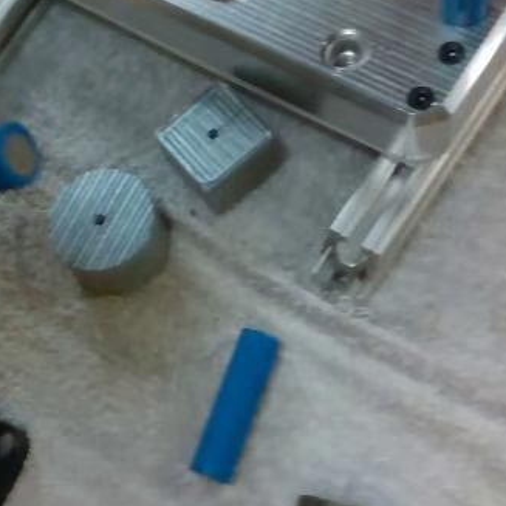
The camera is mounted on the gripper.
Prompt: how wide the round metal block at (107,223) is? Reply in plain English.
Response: Close to 4.7 centimetres.

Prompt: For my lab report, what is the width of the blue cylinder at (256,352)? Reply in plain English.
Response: 1.7 centimetres

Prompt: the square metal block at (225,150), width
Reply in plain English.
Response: Somewhere near 4.0 centimetres.

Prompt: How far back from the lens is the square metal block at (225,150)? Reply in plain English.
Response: Its depth is about 40.8 centimetres.

